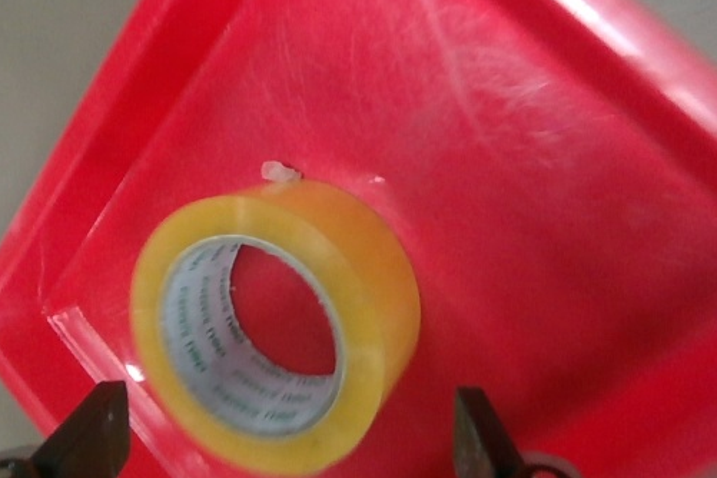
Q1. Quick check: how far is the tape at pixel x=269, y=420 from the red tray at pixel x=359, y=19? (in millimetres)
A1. 166

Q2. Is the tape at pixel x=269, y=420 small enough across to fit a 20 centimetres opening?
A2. Yep.

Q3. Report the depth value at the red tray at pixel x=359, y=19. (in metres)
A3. 0.220

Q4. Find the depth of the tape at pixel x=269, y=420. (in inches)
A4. 8.9

